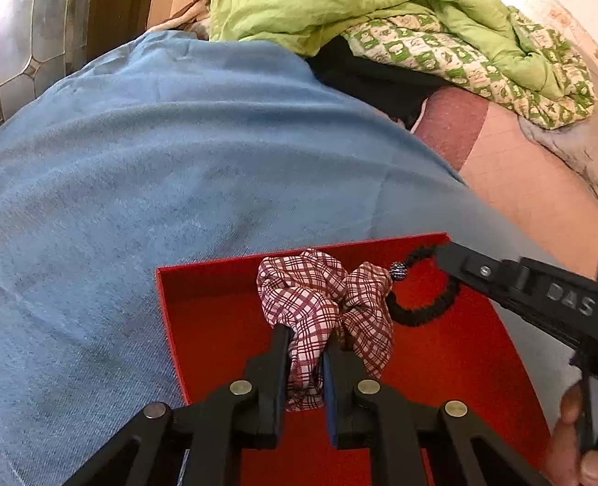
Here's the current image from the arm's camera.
<question>What's the depth of the pink cushion near <529, 173> in this frame?</question>
<answer>42.1 centimetres</answer>
<question>What's the depth of the red tray near <469, 366> in this frame?</question>
<answer>18.9 centimetres</answer>
<question>What's the depth of the spot at <459, 78> in this frame?</question>
<answer>38.8 centimetres</answer>
<question>What's the depth of the red-and-white plaid scrunchie near <322, 297> in this frame?</question>
<answer>10.7 centimetres</answer>
<question>What's the depth of the blue blanket near <125, 205> in this frame?</question>
<answer>16.9 centimetres</answer>
<question>What's the depth of the spot at <136, 58> in this frame?</question>
<answer>33.0 centimetres</answer>
